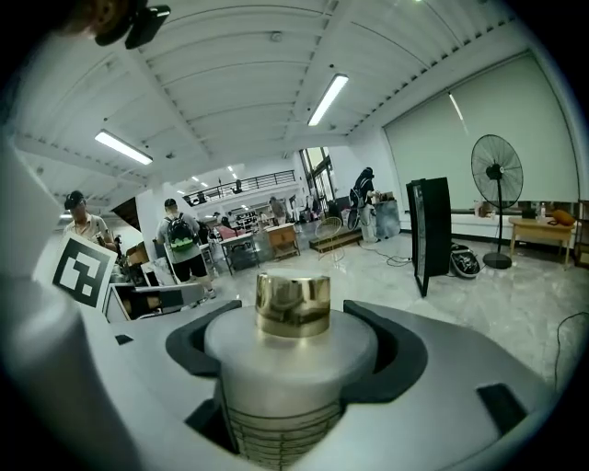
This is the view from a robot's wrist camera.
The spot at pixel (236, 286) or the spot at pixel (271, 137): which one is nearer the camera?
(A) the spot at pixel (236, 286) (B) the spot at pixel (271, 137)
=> A
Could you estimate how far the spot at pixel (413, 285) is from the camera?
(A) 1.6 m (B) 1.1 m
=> B
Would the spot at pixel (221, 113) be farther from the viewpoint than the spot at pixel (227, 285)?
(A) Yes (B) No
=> B
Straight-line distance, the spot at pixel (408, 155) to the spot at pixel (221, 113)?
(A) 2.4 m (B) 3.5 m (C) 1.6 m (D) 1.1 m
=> B
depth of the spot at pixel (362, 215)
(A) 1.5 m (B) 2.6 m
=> B
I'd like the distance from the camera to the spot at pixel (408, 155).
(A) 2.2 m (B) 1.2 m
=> A
